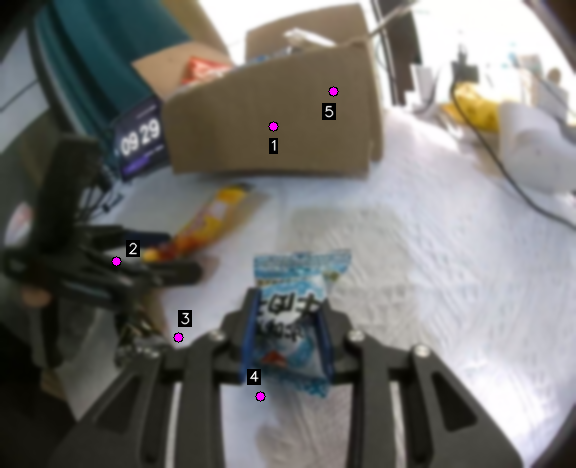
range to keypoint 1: 8 inches.
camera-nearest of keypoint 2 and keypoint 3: Keypoint 2.
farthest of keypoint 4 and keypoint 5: Keypoint 5.
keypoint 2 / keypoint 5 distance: 8 inches.
